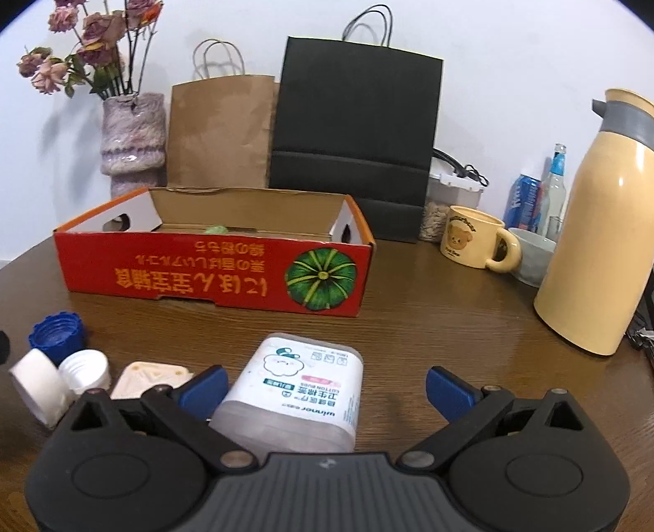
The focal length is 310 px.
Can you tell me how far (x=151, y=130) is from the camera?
1.480 ft

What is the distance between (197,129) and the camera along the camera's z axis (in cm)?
48.4

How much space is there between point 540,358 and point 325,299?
0.729 ft

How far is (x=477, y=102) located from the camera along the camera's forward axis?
20.47 inches

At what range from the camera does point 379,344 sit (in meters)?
0.245

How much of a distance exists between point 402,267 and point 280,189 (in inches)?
8.31

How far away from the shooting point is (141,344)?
207mm

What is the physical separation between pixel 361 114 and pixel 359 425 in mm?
429

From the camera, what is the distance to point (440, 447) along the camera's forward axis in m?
0.057

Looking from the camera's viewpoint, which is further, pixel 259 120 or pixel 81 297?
pixel 259 120

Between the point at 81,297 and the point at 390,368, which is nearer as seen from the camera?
the point at 390,368

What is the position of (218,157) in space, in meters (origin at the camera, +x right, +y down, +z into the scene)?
(-0.188, -0.193, 0.493)

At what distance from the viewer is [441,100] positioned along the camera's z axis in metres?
0.523

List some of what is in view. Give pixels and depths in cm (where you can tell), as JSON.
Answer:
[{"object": "bear mug", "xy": [473, 241], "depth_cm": 42.9}, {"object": "cream thermos", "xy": [602, 266]}, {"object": "red box", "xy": [212, 270], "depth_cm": 25.1}, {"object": "clear cotton-bud box", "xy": [299, 390]}, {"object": "blue cap", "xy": [58, 332]}, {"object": "brown paper bag", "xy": [220, 133], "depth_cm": 48.2}]

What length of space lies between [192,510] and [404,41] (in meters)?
0.675

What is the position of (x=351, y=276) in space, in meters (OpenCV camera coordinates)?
(0.020, 0.008, 0.258)

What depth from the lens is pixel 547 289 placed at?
1.010 ft

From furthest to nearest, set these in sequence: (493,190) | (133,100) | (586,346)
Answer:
1. (493,190)
2. (133,100)
3. (586,346)
